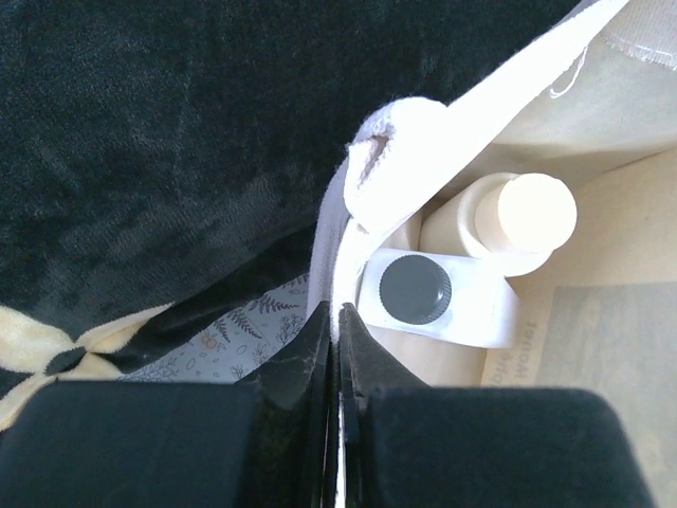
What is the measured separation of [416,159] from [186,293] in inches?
7.73

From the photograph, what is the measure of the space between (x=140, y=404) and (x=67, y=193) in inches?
6.82

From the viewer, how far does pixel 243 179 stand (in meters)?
0.203

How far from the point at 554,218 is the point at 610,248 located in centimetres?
9.1

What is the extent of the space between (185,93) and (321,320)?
114 millimetres

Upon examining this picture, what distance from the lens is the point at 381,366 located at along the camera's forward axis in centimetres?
8.9

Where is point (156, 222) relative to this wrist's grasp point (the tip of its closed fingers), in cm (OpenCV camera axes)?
(-8.6, -3.7, 4.7)

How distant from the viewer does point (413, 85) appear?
216 millimetres

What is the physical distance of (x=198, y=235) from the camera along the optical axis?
0.705 ft

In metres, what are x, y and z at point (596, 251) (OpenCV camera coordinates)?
(0.185, -0.007, 0.296)

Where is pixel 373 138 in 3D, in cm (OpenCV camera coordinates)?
(0.8, -3.2, 10.8)

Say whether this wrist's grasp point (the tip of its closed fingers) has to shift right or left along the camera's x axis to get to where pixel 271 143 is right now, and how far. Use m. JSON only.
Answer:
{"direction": "left", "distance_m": 0.030}

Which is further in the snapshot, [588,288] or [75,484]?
[588,288]

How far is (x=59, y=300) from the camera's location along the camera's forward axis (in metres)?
0.200

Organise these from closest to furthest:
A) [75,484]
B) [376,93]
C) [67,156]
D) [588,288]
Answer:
1. [75,484]
2. [67,156]
3. [376,93]
4. [588,288]

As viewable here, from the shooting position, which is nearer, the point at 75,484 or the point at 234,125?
the point at 75,484

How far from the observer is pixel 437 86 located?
0.224m

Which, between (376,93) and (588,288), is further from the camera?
(588,288)

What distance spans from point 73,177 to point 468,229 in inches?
8.30

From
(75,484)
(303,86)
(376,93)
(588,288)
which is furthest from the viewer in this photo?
(588,288)

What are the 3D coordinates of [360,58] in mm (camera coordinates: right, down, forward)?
(9, -95, 193)

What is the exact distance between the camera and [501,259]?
255mm

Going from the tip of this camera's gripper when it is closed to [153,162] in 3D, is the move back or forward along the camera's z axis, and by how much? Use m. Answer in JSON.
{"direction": "forward", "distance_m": 0.028}

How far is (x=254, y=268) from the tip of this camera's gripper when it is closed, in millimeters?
143

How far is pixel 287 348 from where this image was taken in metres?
0.099

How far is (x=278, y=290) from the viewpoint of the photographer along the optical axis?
0.370 m

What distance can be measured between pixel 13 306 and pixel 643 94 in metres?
0.322
